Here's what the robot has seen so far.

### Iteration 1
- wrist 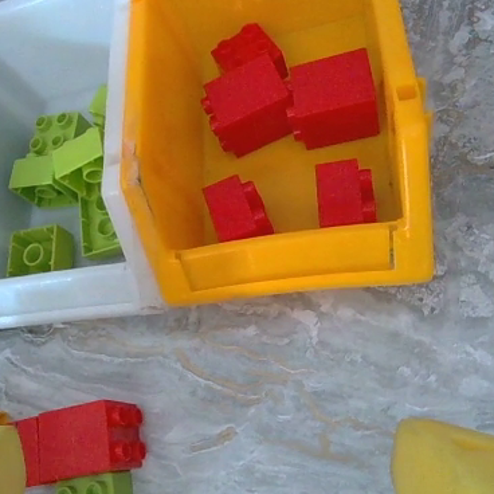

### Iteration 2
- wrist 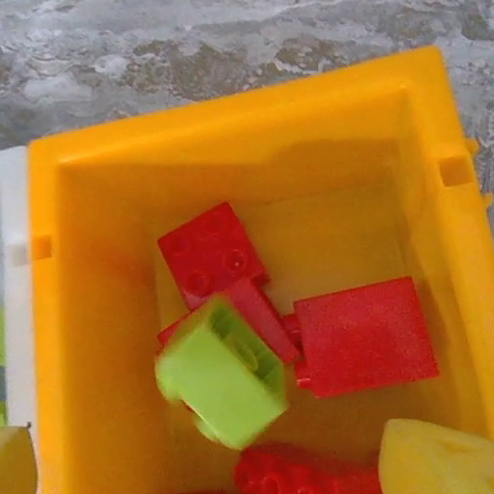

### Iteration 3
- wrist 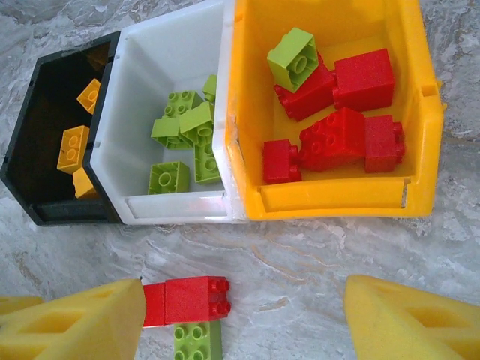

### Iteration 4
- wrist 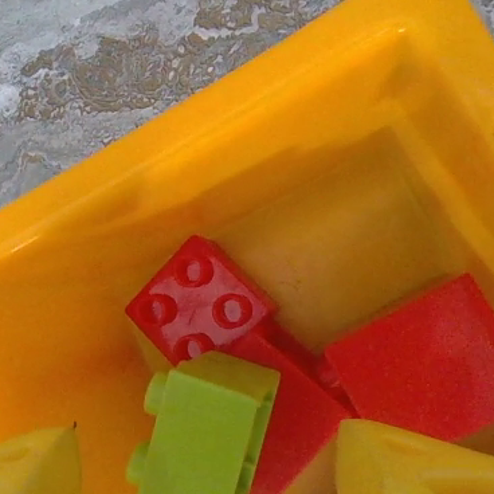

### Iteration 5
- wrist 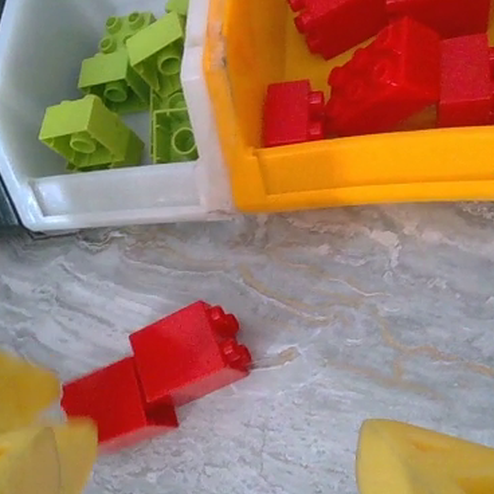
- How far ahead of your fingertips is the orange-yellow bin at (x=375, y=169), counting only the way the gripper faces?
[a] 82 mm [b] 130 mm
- b
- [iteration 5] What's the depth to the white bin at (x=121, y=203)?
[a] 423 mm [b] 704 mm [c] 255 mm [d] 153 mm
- c
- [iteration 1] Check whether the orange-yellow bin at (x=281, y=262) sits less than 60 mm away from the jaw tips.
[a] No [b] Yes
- a
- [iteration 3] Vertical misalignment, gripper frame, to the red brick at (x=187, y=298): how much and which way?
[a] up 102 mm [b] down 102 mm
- b
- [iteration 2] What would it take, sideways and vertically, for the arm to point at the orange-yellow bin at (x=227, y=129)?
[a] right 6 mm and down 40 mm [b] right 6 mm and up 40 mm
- b
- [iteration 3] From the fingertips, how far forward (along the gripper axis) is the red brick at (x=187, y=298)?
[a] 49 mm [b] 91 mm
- b
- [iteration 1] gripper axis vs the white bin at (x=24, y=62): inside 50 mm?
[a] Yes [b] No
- b
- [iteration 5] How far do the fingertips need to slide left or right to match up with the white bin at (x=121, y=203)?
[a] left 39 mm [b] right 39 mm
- a
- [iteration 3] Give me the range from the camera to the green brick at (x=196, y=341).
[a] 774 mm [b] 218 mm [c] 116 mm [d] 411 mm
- b
